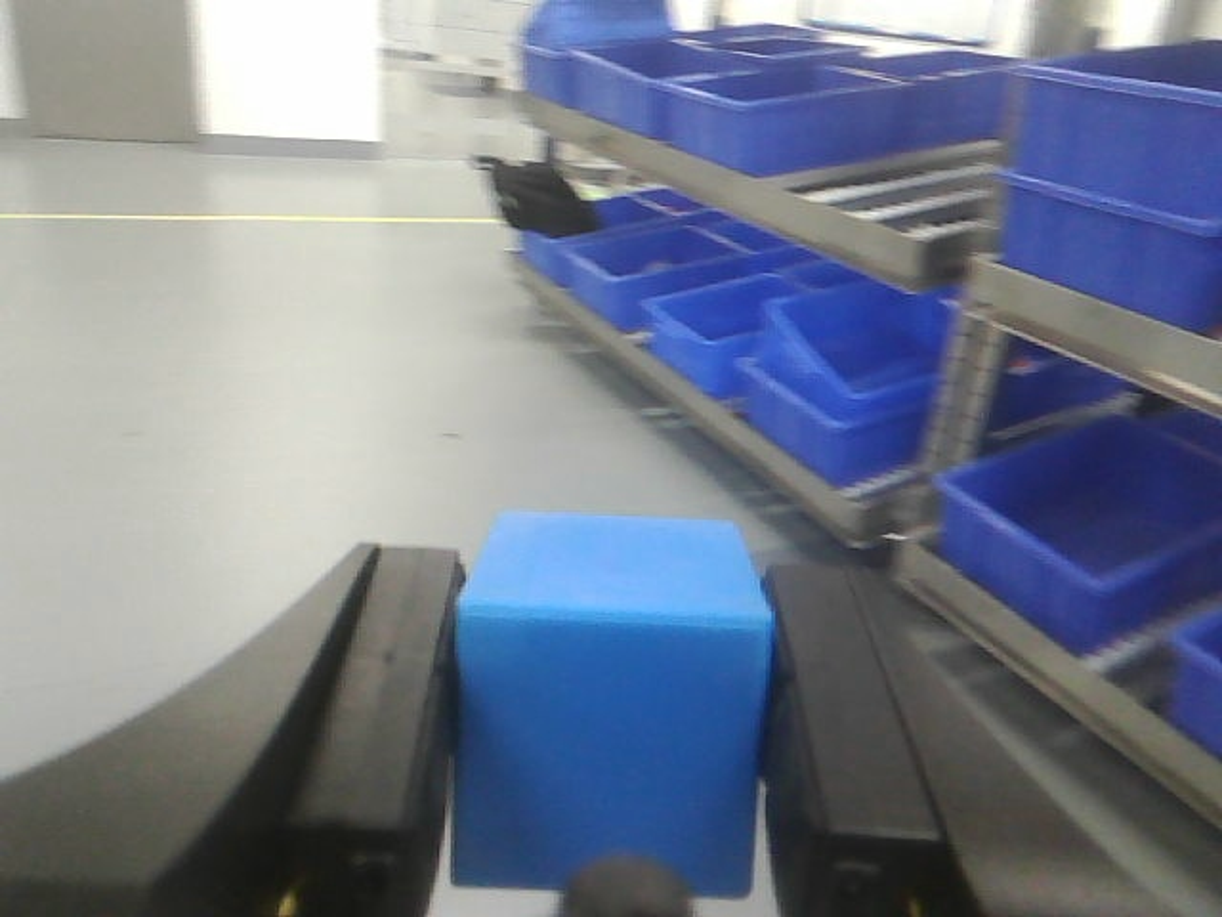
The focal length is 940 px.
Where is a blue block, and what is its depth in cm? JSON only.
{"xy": [617, 635], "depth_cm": 10.5}
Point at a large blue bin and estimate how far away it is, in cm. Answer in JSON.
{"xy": [1089, 526], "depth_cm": 173.4}
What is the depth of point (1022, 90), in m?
1.301
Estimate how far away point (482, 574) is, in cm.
11.4
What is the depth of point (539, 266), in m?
2.971
